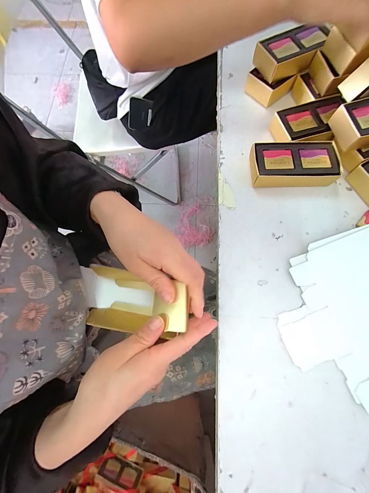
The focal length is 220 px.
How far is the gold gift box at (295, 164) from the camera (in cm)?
31.9
